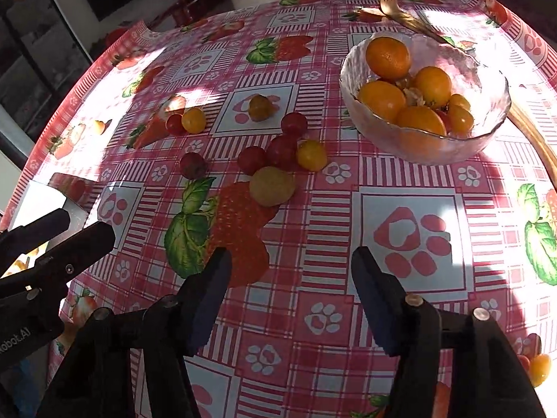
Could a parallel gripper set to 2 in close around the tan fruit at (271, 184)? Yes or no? Yes
